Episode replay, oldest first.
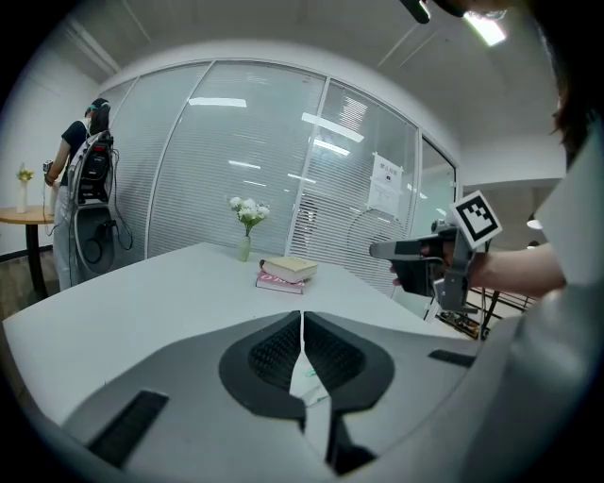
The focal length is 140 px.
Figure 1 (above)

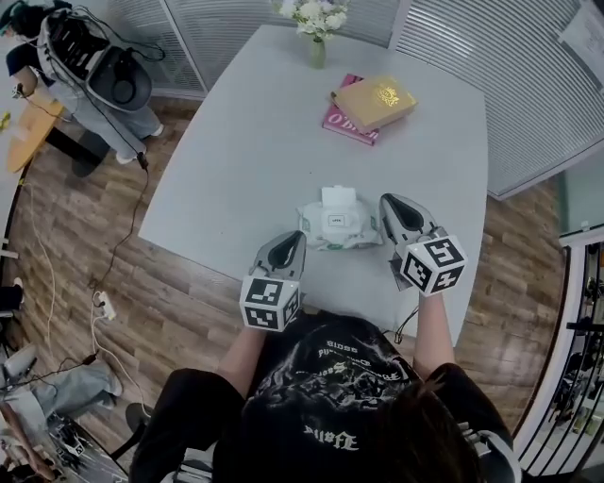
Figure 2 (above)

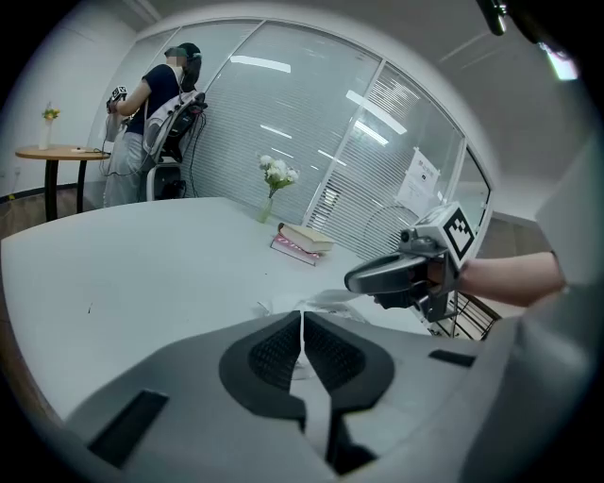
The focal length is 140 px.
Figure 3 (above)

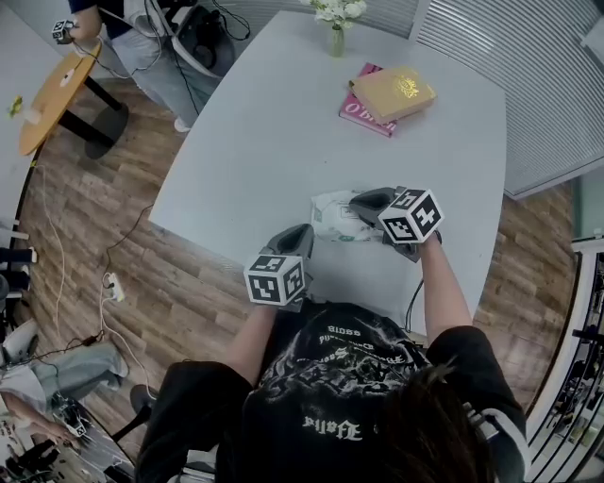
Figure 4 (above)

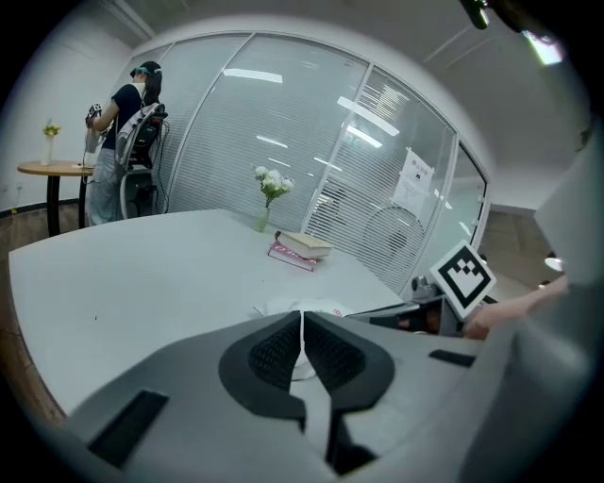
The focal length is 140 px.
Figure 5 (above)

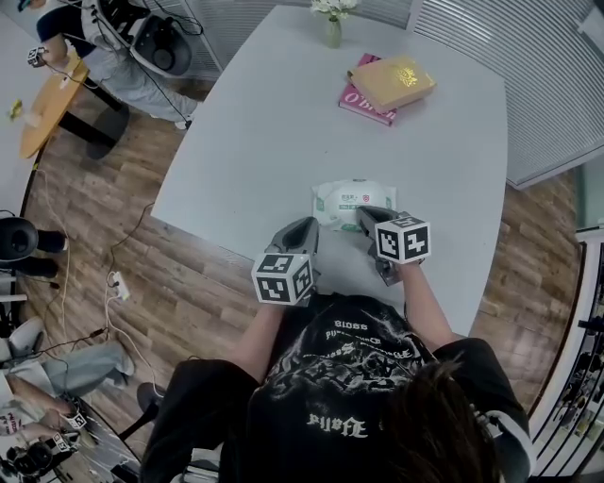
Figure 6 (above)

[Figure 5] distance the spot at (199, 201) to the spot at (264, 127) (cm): 69.9
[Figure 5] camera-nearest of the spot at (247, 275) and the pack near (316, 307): pack near (316, 307)
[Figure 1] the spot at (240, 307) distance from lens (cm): 32.1
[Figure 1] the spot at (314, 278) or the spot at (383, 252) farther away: spot at (314, 278)
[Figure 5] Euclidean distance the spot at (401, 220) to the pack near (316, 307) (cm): 115.1
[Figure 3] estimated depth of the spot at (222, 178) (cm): 85.3
